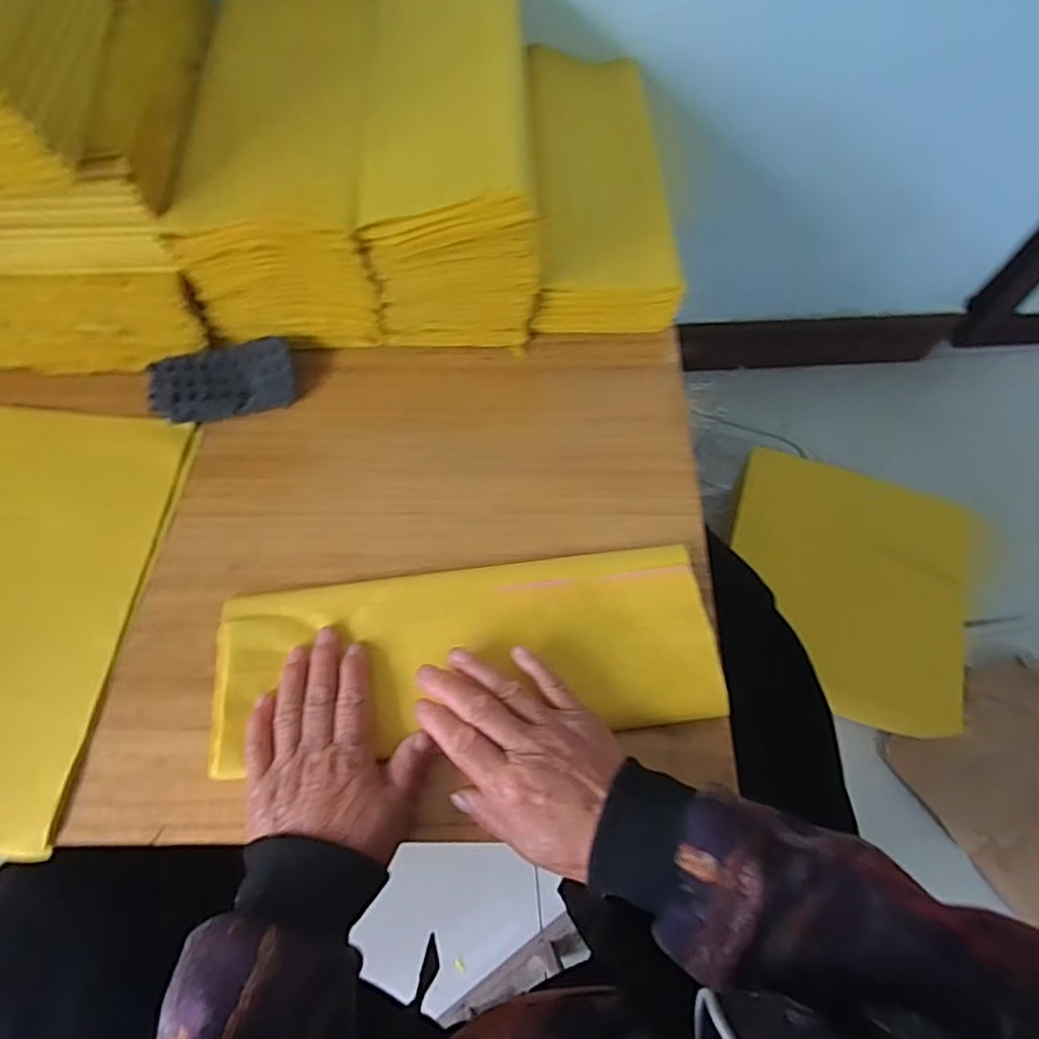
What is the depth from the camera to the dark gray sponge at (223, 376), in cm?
48.3
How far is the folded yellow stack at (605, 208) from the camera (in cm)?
56.2
